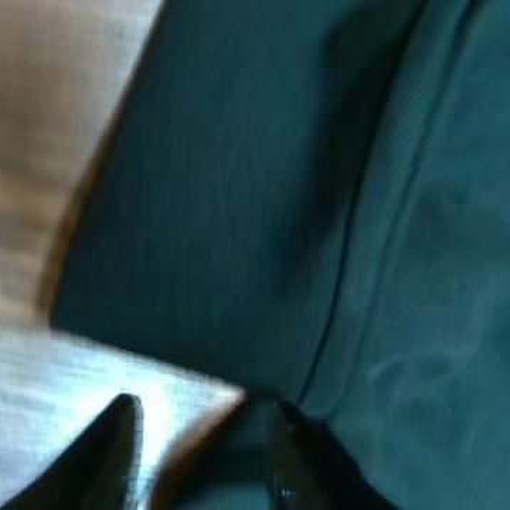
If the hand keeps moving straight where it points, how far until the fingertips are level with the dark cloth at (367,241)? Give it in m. Approx. 0.034 m
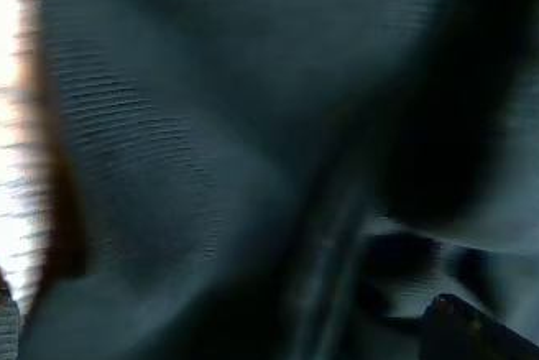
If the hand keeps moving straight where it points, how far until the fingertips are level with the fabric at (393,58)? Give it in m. Approx. 0.045 m
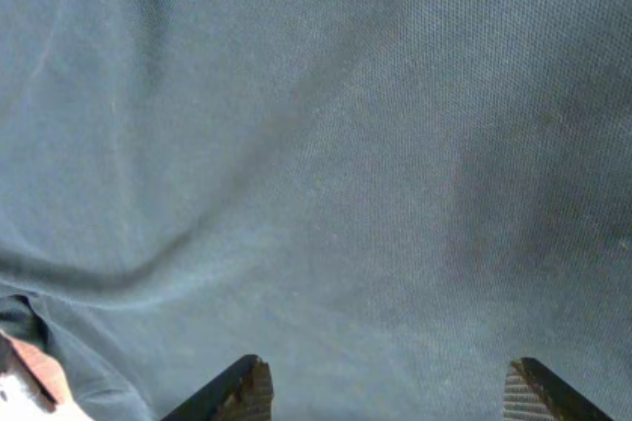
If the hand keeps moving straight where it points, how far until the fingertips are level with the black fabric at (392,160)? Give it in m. Approx. 0.075 m
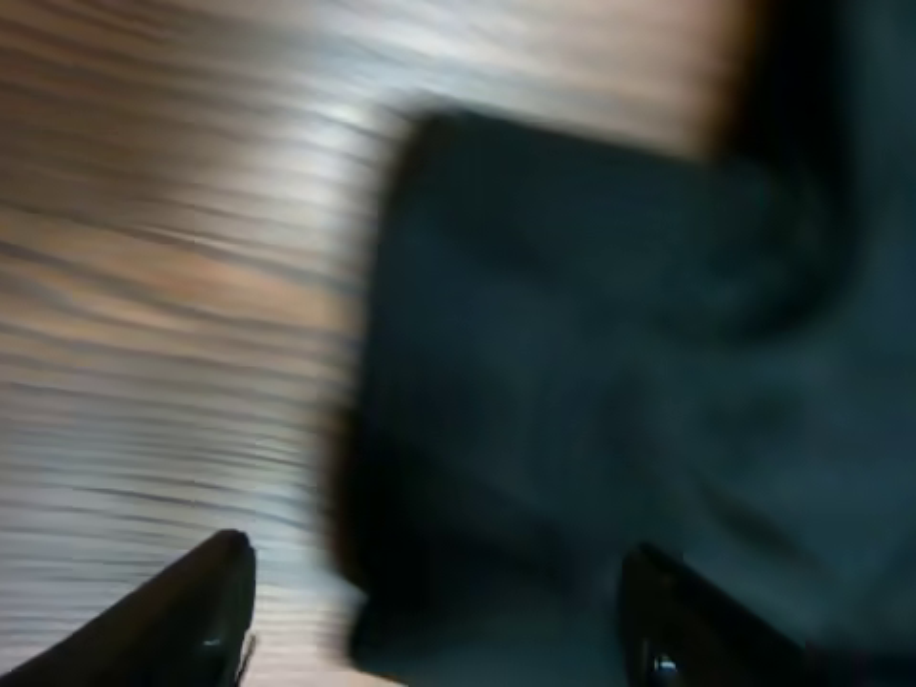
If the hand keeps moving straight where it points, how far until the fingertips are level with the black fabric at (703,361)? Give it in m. Approx. 0.078 m
